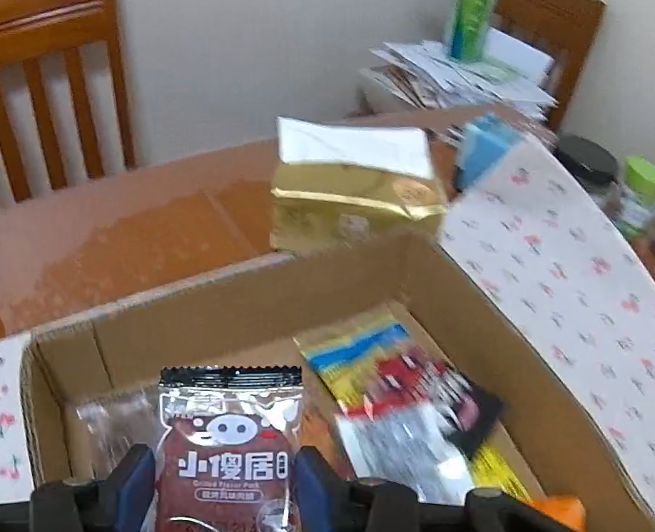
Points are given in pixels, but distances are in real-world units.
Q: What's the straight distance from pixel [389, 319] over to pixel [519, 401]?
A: They're about 11.2 cm apart.
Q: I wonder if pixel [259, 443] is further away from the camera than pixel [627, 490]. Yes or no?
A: No
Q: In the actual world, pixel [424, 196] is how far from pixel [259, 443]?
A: I'd say 28.9 cm.
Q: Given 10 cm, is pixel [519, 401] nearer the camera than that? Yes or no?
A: No
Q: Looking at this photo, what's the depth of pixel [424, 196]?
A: Somewhere near 40.0 cm.
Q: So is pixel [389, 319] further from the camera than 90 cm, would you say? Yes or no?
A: No
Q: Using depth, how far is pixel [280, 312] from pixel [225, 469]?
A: Estimated: 18.9 cm.
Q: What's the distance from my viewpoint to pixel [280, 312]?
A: Maybe 32.8 cm.
